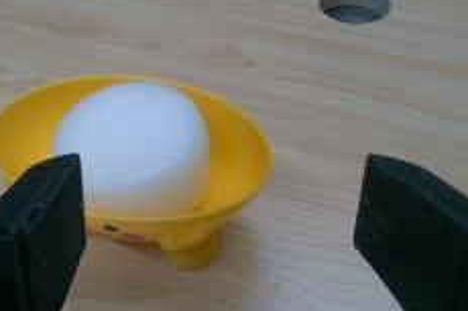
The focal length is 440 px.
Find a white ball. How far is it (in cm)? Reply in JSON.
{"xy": [133, 129], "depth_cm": 17.4}
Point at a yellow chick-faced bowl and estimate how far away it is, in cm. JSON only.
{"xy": [186, 234], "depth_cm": 16.8}
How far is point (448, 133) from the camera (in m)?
0.240
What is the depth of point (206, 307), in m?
0.194
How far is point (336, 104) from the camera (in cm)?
26.2
